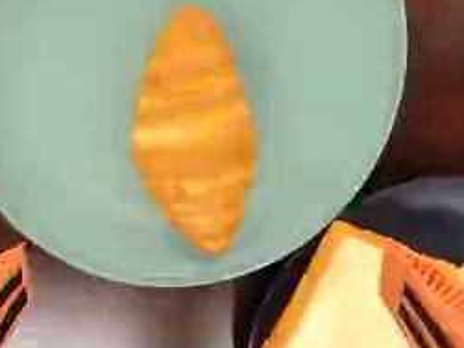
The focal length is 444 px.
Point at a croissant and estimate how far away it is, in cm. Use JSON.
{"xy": [197, 130], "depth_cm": 22.2}
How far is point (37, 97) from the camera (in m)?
0.233
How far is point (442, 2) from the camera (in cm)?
27.8
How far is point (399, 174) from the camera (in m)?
0.312
